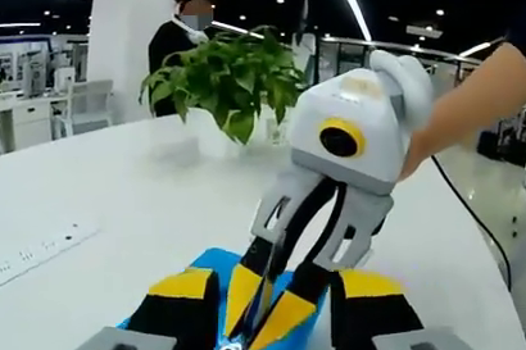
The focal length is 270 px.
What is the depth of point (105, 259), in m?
0.269
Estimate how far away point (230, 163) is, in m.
0.662
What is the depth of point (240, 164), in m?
0.652
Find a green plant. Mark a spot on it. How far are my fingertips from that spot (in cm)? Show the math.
Where the fingertips would meet: pixel (280, 276), depth ≈ 11.6 cm
Green plant: pixel (236, 72), depth ≈ 55.6 cm
Forward = object depth - fingertip depth = 55.6 - 11.6 = 44.0 cm
Right of the fingertips ≈ -8.0 cm
Down from the fingertips ≈ -22.3 cm
Distance = sqrt(forward^2 + right^2 + down^2) = sqrt(44.0^2 + (-8.0)^2 + (-22.3)^2) = 50.0 cm
